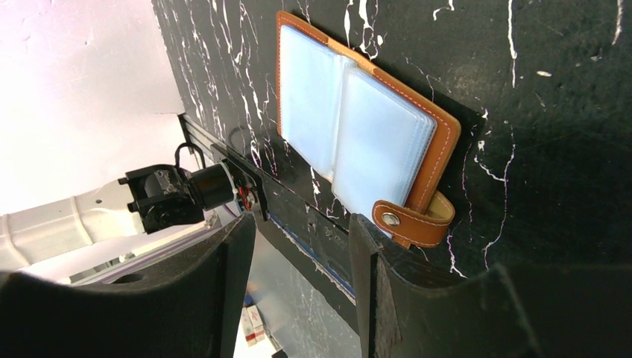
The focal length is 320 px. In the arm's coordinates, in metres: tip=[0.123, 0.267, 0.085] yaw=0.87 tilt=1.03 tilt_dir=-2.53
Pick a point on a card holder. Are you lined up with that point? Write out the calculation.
Card holder: at (372, 134)
Where the gripper would land if it went straight down: (392, 180)
Offset right in the image ~ -0.019 m
Offset up in the image ~ 0.019 m
Image right, in the arm's axes = (cos(yaw), sin(yaw)) = (cos(0.87), sin(0.87)) = (0.645, 0.764)
Image up, in the arm's axes = (-sin(yaw), cos(yaw)) = (-0.764, 0.645)
Move = offset right * image right + offset up * image up = -0.019 * (0.645, 0.764) + 0.019 * (-0.764, 0.645) = (-0.027, -0.002) m
Target = tip + move = (0.123, 0.267) + (-0.027, -0.002) = (0.096, 0.265) m
Length of the move = sqrt((-0.027)**2 + (-0.002)**2) = 0.027 m
Lined up (within 0.02 m)? 0.027 >= 0.02, so no
